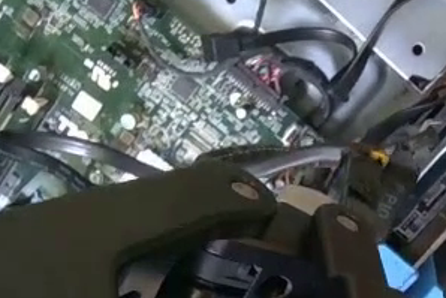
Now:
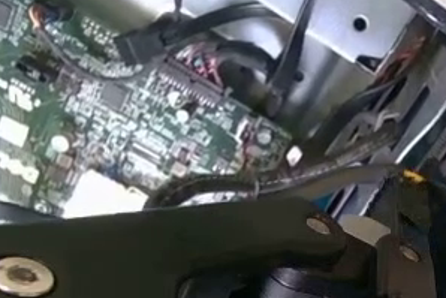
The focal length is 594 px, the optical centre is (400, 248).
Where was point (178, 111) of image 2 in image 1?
[238, 109]
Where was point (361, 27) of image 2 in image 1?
[418, 52]
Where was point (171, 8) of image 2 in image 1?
[248, 22]
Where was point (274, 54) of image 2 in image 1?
[329, 74]
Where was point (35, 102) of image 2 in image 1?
[113, 83]
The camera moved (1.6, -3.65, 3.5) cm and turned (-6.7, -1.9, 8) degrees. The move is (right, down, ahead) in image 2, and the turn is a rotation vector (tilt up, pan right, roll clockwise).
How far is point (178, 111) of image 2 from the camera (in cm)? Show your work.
Match in image 1: (238, 109)
Lens distortion: small
With the camera's turn undone = (238, 109) rotated by (6.7, 1.9, -8) degrees = (231, 59)
Disparity in x = 231 - 178 = 53 px
Pixels from centre = 231 - 400 = -169 px
Depth = (focal length * move right - pixels from centre * move ahead) / disparity = (594 * 1.6 - (-169) * 3.5) / 53 = (950.4 - (-591.5)) / 53 = 1541.9 / 53 = 29.1 cm
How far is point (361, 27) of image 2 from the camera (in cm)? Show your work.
Match in image 1: (418, 52)
Lens distortion: small
With the camera's turn undone = (418, 52) rotated by (6.7, 1.9, -8) degrees = (405, -31)
Disparity in y = -31 - 27 = -58 px
Pixels from centre = -31 - 248 = -279 px
Depth = (focal length * move down - pixels from centre * move ahead) / disparity = (594 * (-3.65) - (-279) * 3.5) / (-58) = (-2168.1 - (-976.5)) / (-58) = -1191.6 / (-58) = 20.5 cm
